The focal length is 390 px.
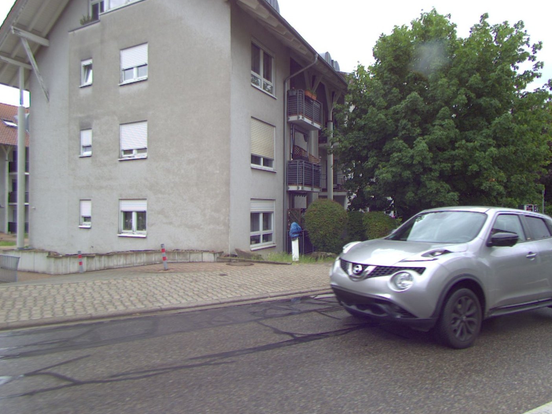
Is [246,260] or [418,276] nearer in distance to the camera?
[418,276]

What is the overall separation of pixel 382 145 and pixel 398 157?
0.88 m

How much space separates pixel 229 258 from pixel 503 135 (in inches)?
412

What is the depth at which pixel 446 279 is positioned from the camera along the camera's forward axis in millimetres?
4489

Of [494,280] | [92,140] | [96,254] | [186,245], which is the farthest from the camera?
[92,140]

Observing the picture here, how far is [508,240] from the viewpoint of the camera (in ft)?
16.5

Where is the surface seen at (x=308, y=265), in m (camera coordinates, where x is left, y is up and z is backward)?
(-0.82, -1.45, -10.02)

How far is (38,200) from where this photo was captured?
17547 millimetres

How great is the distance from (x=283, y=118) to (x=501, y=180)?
334 inches

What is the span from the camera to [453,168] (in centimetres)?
1395

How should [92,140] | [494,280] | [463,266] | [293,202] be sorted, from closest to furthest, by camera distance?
[463,266] → [494,280] → [92,140] → [293,202]

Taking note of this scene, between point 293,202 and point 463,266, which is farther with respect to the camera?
point 293,202

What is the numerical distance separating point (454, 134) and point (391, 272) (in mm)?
10807

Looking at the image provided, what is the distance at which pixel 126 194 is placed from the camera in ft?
46.4

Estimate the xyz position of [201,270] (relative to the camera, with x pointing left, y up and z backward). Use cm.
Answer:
(172, -140, -890)

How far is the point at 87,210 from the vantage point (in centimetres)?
1515

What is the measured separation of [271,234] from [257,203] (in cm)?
163

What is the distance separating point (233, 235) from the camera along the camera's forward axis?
1253 centimetres

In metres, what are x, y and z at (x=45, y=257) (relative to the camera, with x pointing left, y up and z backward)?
(9.45, -2.00, -15.34)

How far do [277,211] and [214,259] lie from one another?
4448 mm

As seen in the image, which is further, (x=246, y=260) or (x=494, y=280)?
(x=246, y=260)

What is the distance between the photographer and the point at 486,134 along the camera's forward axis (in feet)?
43.0

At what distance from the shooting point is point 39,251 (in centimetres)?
1561
